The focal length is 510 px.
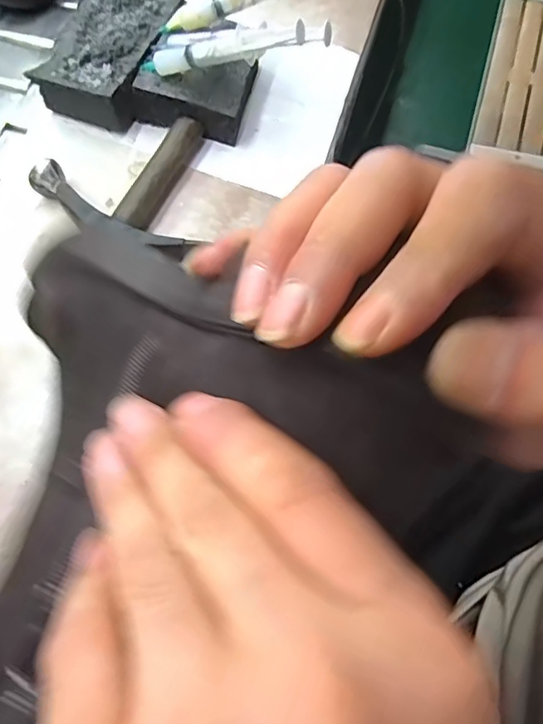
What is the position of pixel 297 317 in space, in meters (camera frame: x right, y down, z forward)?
(0.006, -0.011, 0.130)

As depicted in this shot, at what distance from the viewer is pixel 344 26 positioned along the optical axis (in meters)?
0.494

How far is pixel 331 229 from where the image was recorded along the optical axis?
0.134 meters

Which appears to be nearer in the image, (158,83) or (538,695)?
(538,695)

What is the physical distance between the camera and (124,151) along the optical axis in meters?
0.431

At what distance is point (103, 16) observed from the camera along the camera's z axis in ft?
1.474

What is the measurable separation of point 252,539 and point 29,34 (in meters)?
0.662

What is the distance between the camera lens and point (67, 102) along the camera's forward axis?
1.400 feet

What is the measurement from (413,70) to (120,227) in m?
1.497

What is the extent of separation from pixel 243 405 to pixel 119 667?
0.068 meters

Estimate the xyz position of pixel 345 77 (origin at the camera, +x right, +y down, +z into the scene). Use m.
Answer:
(0.064, -0.248, 0.469)

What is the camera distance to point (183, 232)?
0.403 metres

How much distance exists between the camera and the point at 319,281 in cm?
13.1

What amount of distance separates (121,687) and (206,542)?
33 mm

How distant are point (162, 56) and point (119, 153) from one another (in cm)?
8.0

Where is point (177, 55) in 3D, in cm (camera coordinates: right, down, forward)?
(-7.3, -23.3, 40.3)

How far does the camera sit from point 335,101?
0.458 m

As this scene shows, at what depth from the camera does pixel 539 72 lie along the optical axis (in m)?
0.848

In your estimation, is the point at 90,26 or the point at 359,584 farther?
the point at 90,26

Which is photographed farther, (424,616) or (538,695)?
(538,695)

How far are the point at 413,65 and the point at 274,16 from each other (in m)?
1.281

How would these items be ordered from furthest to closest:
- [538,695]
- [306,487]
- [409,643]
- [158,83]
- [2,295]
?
1. [158,83]
2. [2,295]
3. [538,695]
4. [306,487]
5. [409,643]

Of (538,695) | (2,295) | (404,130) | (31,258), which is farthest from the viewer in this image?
(404,130)
